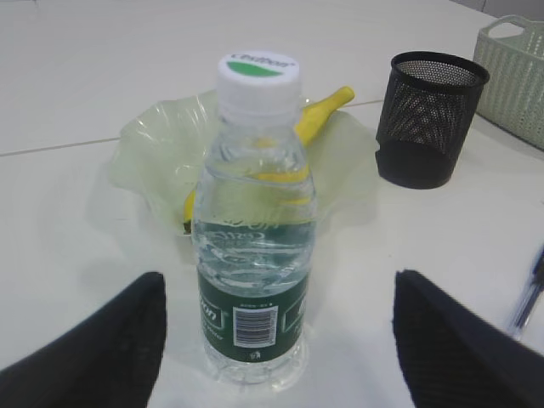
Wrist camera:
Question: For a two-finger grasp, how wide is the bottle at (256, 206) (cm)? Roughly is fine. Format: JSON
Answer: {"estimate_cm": 5}

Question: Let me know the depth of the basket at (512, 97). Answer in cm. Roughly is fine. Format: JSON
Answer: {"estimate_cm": 47}

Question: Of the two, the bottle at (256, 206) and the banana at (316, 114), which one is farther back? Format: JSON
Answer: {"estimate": "banana"}

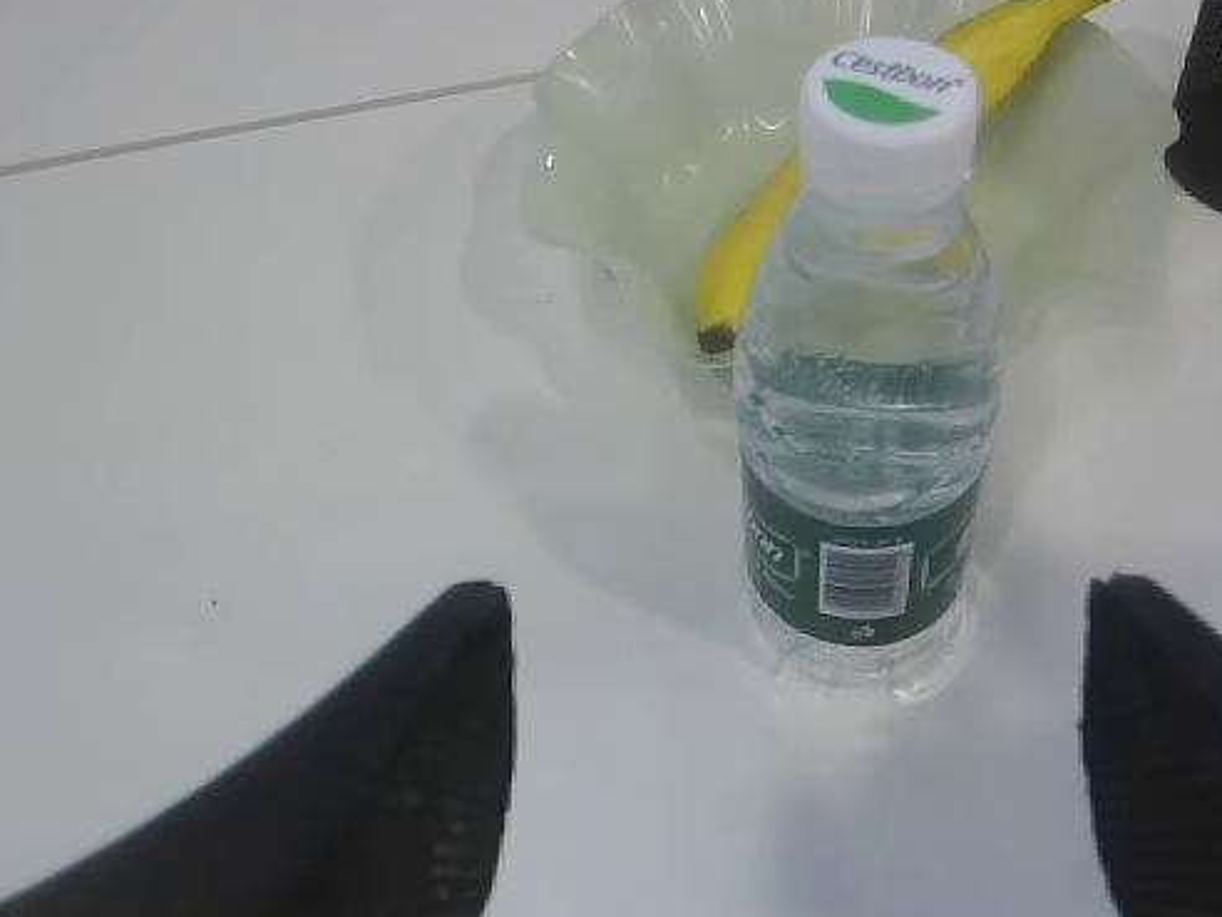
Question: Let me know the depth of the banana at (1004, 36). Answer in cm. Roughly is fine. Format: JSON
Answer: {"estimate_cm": 43}

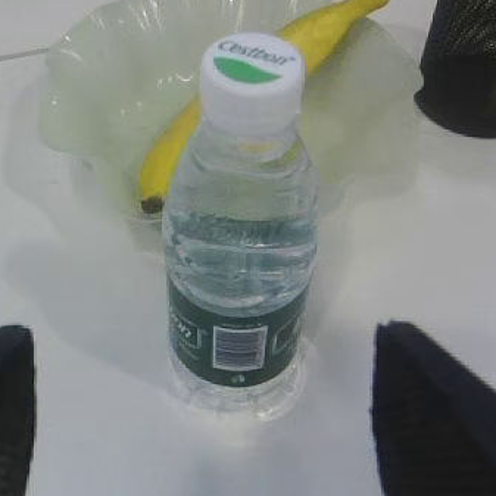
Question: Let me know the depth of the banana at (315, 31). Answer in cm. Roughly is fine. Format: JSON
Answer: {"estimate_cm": 44}

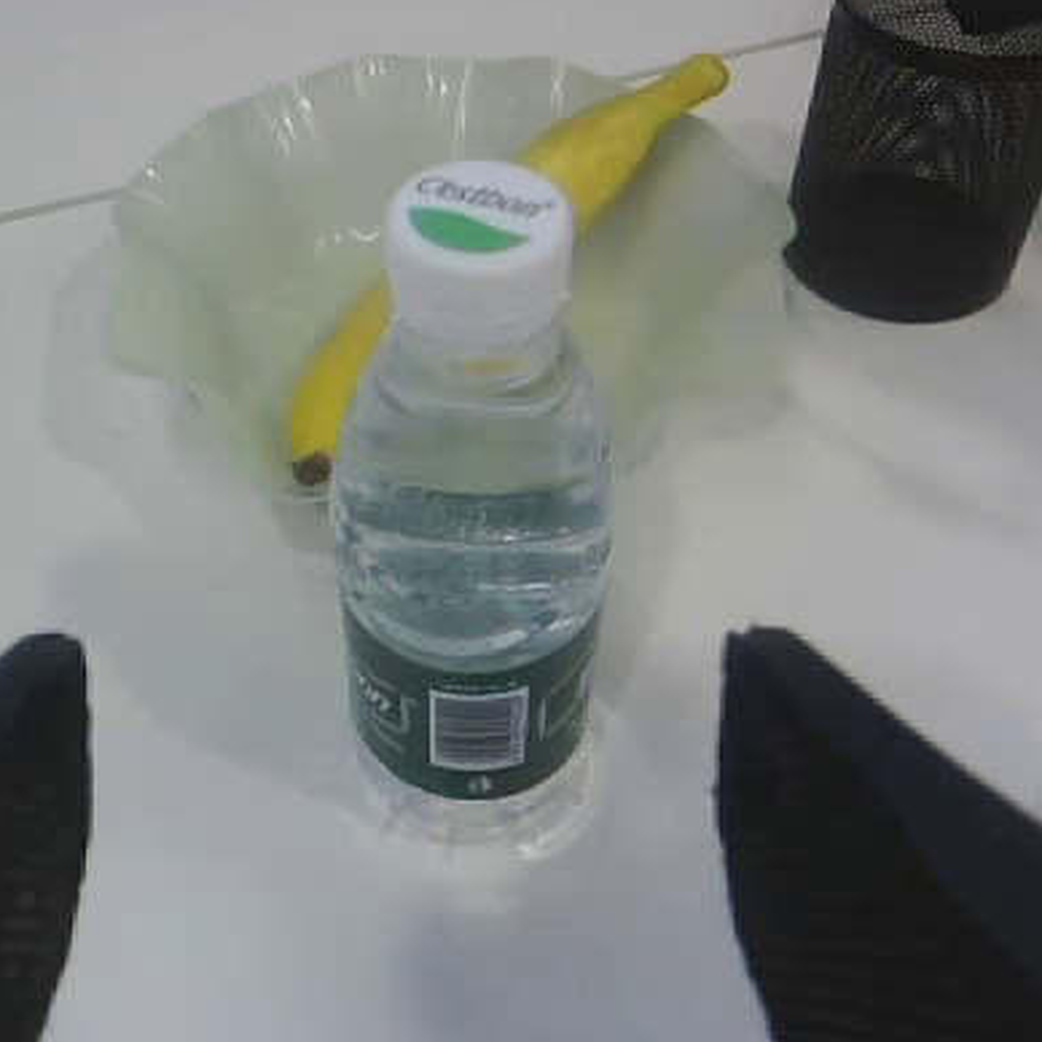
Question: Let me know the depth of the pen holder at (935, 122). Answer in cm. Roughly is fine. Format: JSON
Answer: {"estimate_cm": 41}

